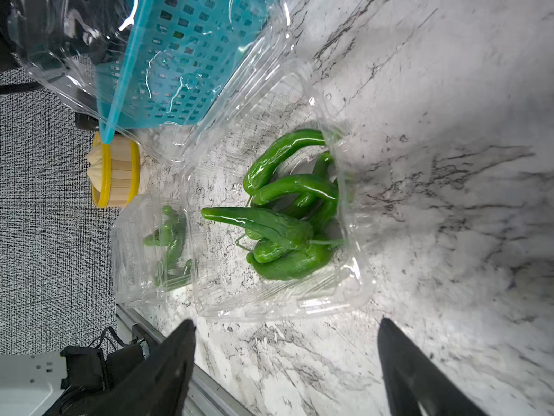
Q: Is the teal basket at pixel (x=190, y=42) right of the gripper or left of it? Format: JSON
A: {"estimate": "left"}
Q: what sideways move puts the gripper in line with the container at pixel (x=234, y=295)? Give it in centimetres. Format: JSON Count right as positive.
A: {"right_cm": -6}
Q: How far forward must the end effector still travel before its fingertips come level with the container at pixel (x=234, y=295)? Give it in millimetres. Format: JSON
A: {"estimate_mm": 132}
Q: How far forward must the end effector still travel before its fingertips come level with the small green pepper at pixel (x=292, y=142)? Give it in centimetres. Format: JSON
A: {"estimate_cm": 12}
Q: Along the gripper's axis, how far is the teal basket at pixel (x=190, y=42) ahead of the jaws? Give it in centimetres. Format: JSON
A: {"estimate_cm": 18}
